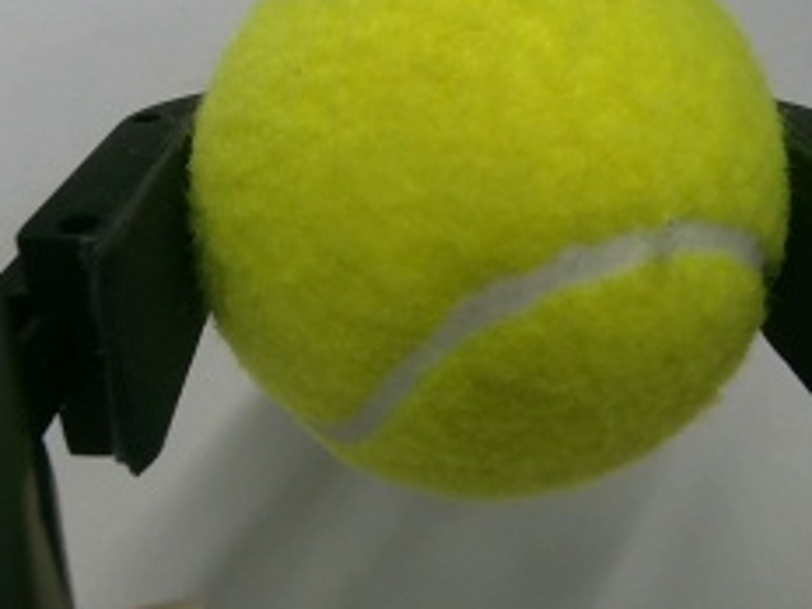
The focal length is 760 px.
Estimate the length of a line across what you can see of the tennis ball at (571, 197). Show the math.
Real size ≈ 6.4 cm
Endpoints: (194, 197), (785, 197)
Size in pixels = 785 − 194 = 591 px
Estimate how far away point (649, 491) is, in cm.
14.0
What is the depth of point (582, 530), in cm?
13.5
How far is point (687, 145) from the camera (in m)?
0.069
